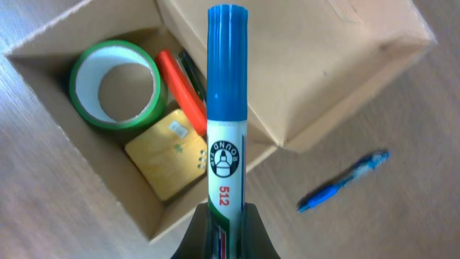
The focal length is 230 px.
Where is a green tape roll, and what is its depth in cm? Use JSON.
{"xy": [112, 53], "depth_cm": 25.0}
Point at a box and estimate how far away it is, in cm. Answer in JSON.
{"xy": [333, 47], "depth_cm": 20.7}
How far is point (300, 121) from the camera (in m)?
0.20
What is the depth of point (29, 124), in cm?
27.5
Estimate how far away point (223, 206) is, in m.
0.08
